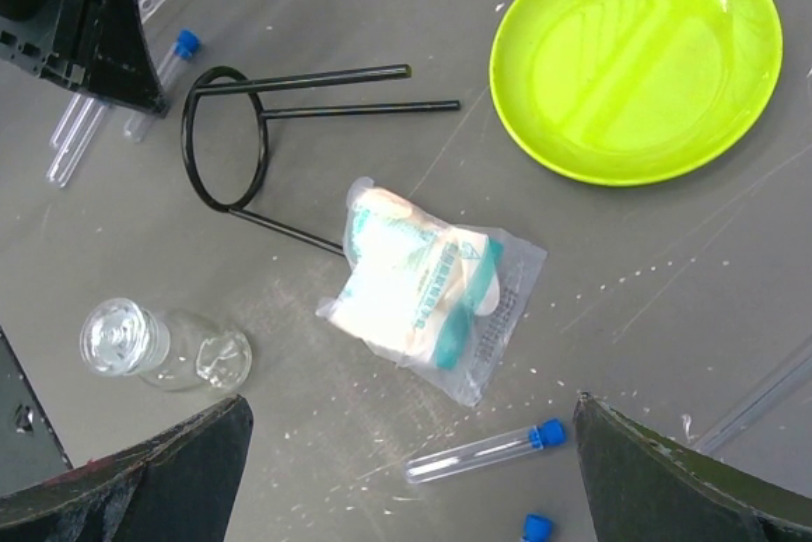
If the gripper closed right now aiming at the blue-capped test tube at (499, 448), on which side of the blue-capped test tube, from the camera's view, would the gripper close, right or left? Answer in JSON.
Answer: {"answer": "left"}
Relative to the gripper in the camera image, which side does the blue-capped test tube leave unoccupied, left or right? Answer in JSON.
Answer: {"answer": "left"}
